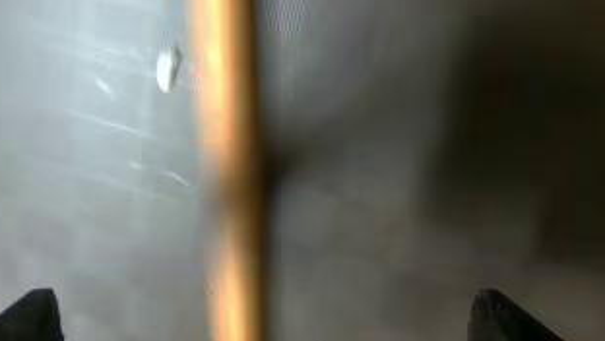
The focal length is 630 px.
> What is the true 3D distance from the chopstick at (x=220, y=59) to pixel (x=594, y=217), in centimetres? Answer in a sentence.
The 3D distance between the chopstick at (x=220, y=59) and pixel (x=594, y=217) comes to 6.7 cm.
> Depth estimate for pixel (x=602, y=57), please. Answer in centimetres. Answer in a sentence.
The z-distance from the camera to pixel (x=602, y=57) is 9.3 cm.
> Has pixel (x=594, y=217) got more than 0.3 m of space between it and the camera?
No
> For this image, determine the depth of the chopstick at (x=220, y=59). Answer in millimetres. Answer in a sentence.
The chopstick at (x=220, y=59) sits 106 mm from the camera.
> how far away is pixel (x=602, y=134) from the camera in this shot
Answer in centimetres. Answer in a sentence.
The range from the camera to pixel (x=602, y=134) is 9.8 cm.
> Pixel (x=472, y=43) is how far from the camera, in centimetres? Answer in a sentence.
Pixel (x=472, y=43) lies at roughly 9.6 cm from the camera.
